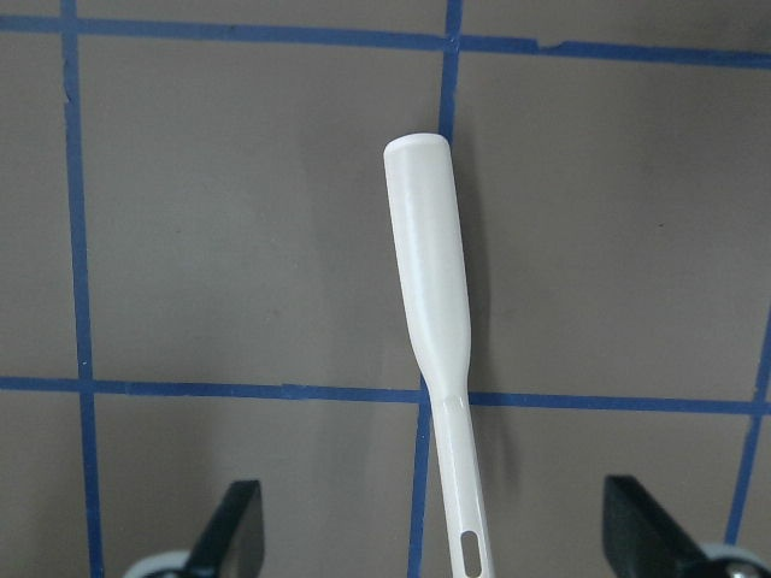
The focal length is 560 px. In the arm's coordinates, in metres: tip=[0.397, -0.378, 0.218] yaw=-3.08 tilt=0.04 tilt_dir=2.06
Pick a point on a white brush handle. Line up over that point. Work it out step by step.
White brush handle: at (418, 163)
Going straight down, the gripper lands at: (401, 331)
Offset right in the image ≈ 0.009 m
Offset up in the image ≈ 0.110 m
Image right, in the arm's axes = (cos(yaw), sin(yaw)) = (cos(-3.08), sin(-3.08)) = (-0.998, -0.062)
Image up, in the arm's axes = (-sin(yaw), cos(yaw)) = (0.062, -0.998)
Move = offset right * image right + offset up * image up = 0.009 * (-0.998, -0.062) + 0.110 * (0.062, -0.998) = (-0.002, -0.110) m
Goal = tip + move = (0.397, -0.378) + (-0.002, -0.110) = (0.395, -0.488) m
Distance to move = sqrt((-0.002)^2 + (-0.110)^2) = 0.110 m
Lined up before the move (within 0.02 m)? 0.110 >= 0.02, so no
